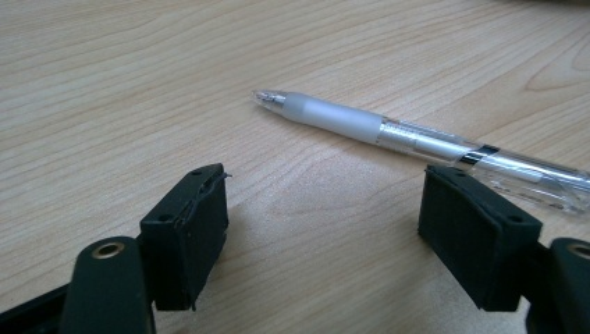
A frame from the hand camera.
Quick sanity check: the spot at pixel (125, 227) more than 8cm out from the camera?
yes
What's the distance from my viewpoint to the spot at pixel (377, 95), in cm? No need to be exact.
14cm
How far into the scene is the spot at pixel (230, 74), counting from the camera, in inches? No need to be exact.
6in
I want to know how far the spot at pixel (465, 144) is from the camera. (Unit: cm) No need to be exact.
11cm
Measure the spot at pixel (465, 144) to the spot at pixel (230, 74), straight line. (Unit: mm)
105mm
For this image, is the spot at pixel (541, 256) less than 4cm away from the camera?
no
